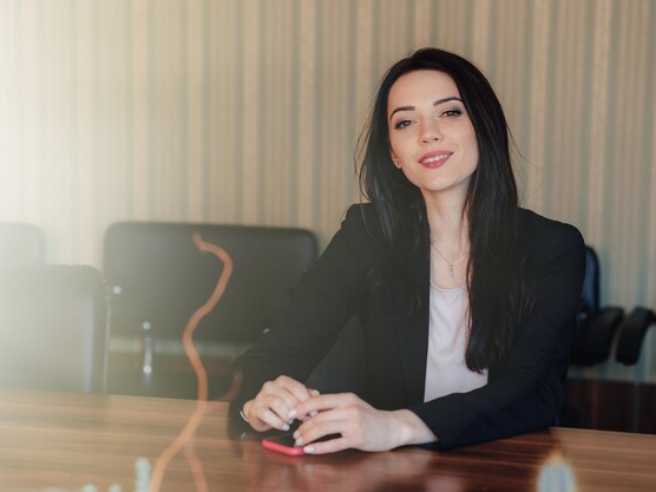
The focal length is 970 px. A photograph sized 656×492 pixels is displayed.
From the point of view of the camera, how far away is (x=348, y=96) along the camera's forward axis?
4.09 meters

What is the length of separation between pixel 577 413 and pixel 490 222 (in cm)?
139

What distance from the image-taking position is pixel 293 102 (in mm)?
4133

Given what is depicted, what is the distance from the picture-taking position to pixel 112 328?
402 centimetres

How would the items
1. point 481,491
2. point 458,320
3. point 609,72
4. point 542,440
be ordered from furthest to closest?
point 609,72, point 458,320, point 542,440, point 481,491

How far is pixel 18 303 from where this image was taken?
2115 mm

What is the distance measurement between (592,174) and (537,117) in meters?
0.32

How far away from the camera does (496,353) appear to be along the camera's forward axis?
6.89ft

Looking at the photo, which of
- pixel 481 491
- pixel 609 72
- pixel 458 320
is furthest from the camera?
pixel 609 72

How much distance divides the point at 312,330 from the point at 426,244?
1.11 ft

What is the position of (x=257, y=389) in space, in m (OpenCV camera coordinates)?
(-0.14, 0.28, 1.89)

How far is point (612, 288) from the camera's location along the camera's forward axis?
3924 mm

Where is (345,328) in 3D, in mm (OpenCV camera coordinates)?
(40, 192, 2250)

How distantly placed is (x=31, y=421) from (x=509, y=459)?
0.83 meters

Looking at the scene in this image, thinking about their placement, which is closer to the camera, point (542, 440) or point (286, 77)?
point (542, 440)

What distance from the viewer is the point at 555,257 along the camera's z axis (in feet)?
6.85

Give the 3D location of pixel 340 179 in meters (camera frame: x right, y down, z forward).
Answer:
(0.05, -0.28, 4.13)

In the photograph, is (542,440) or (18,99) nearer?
(542,440)

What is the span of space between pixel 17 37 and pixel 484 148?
2.79m

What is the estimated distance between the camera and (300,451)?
1559mm

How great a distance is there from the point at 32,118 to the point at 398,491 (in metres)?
3.40

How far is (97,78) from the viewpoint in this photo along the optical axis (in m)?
4.26

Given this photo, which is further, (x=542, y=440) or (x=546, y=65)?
(x=546, y=65)
